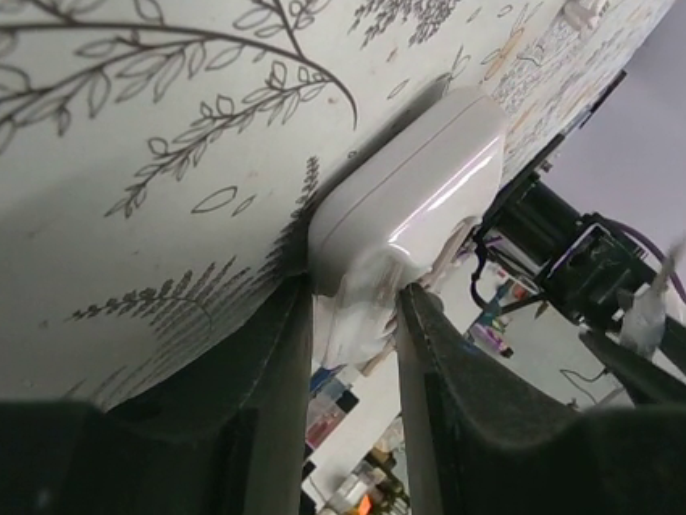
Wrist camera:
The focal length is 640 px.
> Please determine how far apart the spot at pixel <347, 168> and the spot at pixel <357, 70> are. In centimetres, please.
The distance is about 3.3 centimetres.
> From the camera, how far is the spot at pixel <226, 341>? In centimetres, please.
Maybe 10.3 centimetres.
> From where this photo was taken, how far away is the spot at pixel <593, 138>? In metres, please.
It's roughly 0.803 metres from the lens.
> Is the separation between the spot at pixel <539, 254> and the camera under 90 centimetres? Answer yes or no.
yes
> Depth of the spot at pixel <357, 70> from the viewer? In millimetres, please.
Roughly 90 millimetres from the viewpoint.
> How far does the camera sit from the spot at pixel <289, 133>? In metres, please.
0.087 metres, roughly.
